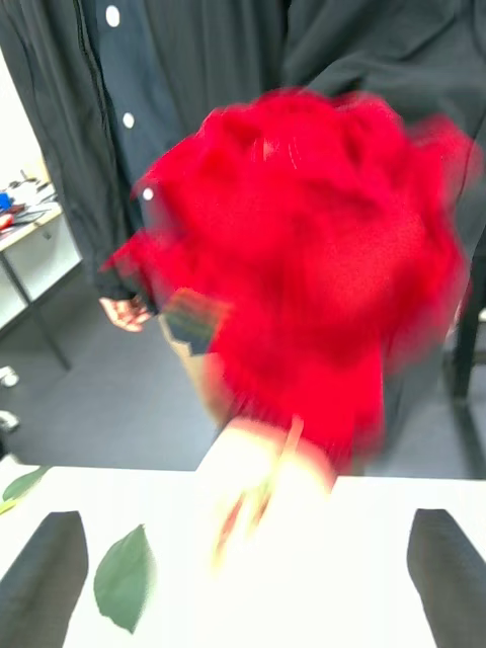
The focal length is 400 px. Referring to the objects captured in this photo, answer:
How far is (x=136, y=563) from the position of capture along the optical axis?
42.1cm

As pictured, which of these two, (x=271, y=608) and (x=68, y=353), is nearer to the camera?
(x=271, y=608)

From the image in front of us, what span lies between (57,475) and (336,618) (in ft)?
1.294

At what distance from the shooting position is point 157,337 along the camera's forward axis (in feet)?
6.941

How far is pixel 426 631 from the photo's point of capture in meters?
0.323

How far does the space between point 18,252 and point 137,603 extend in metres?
2.671

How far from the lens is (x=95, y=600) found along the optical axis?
0.399m

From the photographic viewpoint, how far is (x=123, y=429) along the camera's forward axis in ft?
5.290

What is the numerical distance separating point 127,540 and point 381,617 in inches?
10.63

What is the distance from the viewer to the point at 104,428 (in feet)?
5.386

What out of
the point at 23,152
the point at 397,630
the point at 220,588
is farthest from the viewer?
the point at 23,152

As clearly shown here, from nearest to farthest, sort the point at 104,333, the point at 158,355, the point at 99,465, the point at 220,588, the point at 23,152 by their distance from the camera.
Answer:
the point at 220,588 → the point at 99,465 → the point at 158,355 → the point at 104,333 → the point at 23,152

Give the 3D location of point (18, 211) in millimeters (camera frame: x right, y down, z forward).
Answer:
(-1141, -596, 2057)

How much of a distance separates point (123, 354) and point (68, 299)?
0.983 m

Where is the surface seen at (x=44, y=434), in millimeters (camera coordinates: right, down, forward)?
(-828, 468, 1690)

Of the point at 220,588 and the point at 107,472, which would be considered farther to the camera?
the point at 107,472

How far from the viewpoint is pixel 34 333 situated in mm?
2453

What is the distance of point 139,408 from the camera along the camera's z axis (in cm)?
169.8

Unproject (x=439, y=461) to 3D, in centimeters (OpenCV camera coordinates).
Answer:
(63.3, 42.6, 123.8)

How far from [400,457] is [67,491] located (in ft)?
3.587

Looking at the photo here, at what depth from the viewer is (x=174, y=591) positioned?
38.9 centimetres

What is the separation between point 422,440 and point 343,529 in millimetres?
1048

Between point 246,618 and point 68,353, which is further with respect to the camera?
point 68,353
